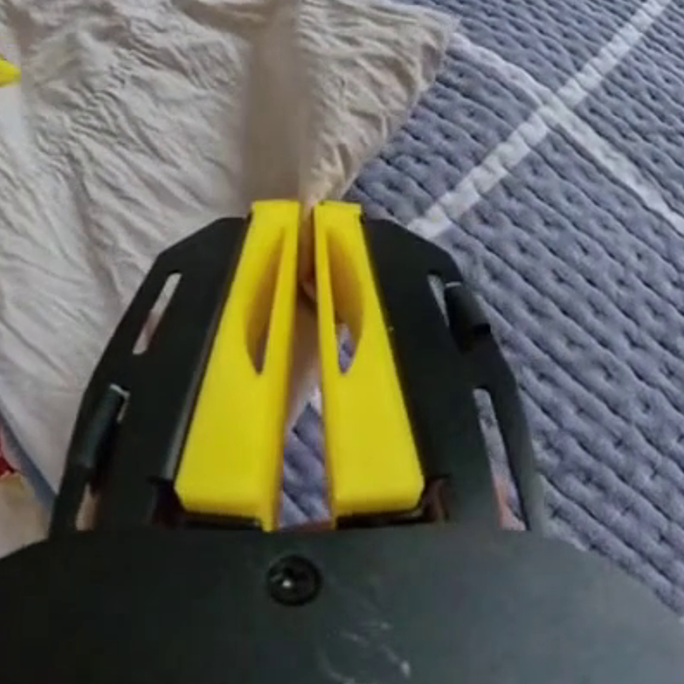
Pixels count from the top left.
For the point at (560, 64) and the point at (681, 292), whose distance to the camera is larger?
The point at (560, 64).

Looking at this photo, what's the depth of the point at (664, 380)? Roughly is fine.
17 cm.

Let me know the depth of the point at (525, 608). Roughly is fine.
5 cm.

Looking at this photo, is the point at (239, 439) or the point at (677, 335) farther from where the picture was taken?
The point at (677, 335).

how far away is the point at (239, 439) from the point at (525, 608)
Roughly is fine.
4 cm.

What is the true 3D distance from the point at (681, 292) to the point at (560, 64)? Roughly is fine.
13 cm.

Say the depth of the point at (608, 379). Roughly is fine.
17 cm.

